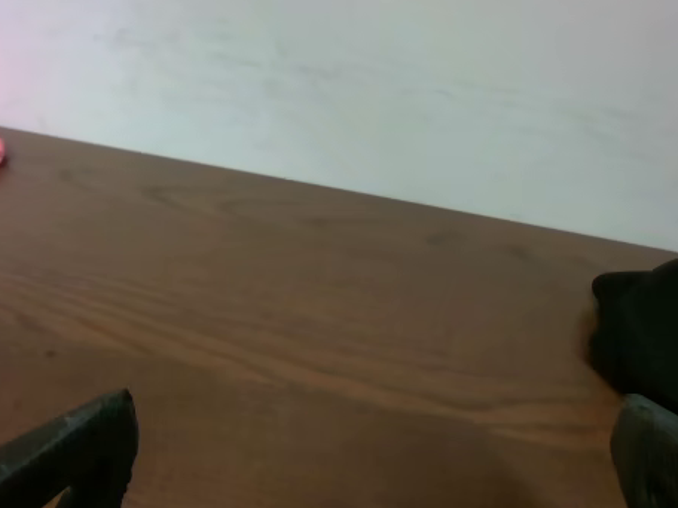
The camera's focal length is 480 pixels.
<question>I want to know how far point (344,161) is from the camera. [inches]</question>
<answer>around 24.3 inches</answer>
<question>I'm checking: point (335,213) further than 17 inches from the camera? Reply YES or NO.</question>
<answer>YES</answer>
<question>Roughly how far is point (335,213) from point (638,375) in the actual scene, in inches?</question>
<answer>around 14.3 inches</answer>
